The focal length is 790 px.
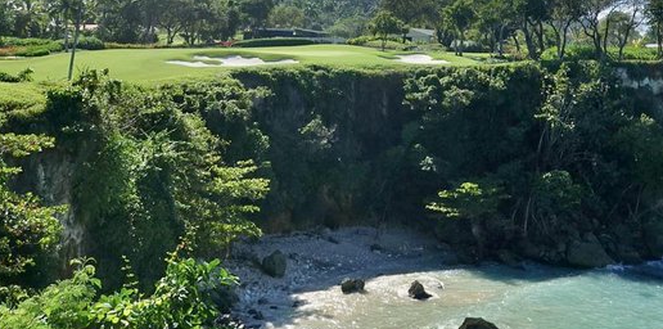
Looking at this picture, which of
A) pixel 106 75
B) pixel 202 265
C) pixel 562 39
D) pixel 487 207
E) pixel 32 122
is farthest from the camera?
pixel 562 39

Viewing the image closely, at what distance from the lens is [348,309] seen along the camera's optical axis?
31142 millimetres

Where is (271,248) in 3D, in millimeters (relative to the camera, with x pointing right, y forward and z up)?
(-2756, 37494, -3946)

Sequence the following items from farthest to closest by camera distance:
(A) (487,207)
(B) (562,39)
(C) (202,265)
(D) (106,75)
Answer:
(B) (562,39) > (A) (487,207) > (D) (106,75) > (C) (202,265)

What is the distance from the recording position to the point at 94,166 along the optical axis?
79.1 feet

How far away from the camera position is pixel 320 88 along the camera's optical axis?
43.5 meters

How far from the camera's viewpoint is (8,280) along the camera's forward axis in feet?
59.0

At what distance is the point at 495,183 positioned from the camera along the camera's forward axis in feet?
134

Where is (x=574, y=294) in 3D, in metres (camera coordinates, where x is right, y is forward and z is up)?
(10.45, 33.63, -5.58)

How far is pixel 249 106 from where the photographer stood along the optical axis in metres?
37.7

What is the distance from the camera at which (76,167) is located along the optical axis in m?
23.9

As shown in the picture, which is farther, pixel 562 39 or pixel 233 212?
pixel 562 39

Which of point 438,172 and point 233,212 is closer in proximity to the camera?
point 233,212

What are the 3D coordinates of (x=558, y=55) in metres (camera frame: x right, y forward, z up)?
(16.41, 56.52, 7.83)

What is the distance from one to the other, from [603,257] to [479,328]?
48.8ft

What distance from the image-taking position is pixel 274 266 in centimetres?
3458

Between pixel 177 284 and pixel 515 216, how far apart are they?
33.8m

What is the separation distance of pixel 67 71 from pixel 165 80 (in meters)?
4.77

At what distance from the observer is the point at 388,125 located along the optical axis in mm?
45559

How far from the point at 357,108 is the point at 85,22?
3288 centimetres

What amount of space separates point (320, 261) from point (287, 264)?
1.77m

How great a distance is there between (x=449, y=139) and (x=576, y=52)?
70.9 ft

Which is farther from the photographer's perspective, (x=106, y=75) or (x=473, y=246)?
(x=473, y=246)
